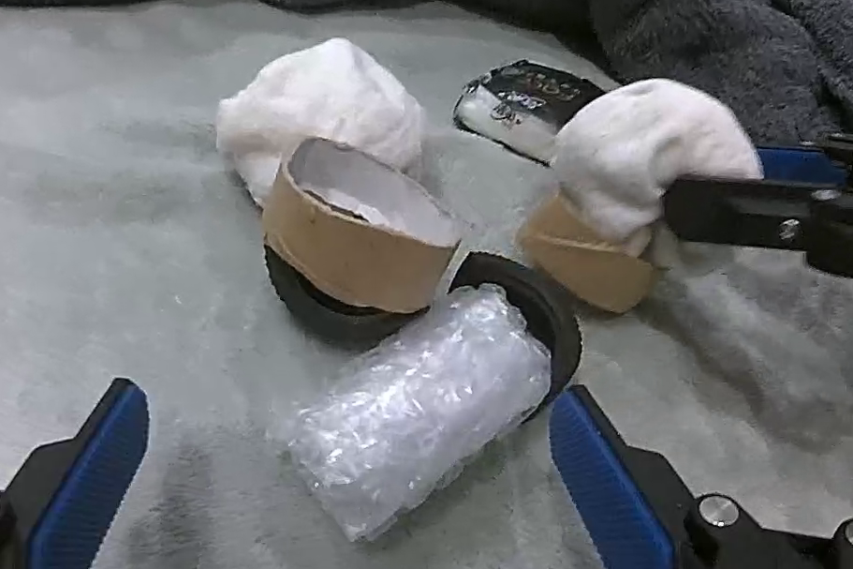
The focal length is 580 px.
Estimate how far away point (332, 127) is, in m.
0.168
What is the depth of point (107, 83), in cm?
23.8
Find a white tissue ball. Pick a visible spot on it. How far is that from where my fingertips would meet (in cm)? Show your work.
Where the fingertips would meet: at (345, 382), depth: about 13.1 cm
White tissue ball: at (333, 92), depth: about 17.3 cm
Ahead = object depth - fingertip depth = 17.3 - 13.1 = 4.2 cm
Right of the fingertips: about -0.4 cm
Down from the fingertips: about -7.8 cm
Total distance = sqrt(ahead^2 + right^2 + down^2) = sqrt(4.2^2 + (-0.4)^2 + (-7.8)^2) = 8.9 cm
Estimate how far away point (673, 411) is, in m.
0.154
